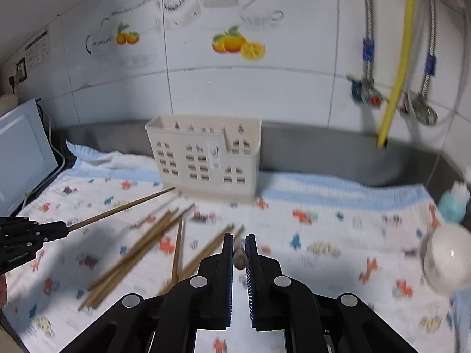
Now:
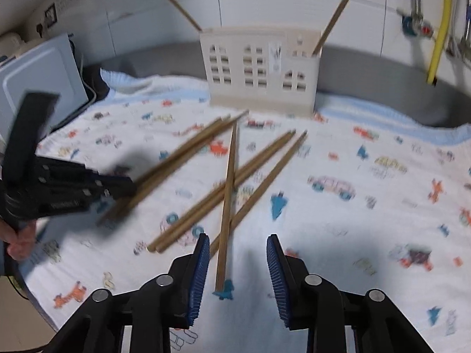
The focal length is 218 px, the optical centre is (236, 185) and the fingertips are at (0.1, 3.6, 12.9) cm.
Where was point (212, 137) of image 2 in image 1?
[161, 234]
